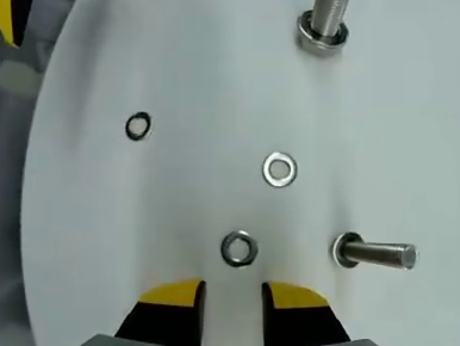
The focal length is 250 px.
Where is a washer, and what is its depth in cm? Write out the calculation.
Location: (268, 173)
Edges: (262, 170), (296, 170)
Span in the image = 296 − 262 = 34 px
True span ≈ 1.9 cm
Depth = focal length × true span ÷ span in the image = 250 × 1.9 ÷ 34 = 14.0 cm
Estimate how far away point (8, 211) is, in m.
0.173
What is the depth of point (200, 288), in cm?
10.1
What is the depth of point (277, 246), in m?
0.128
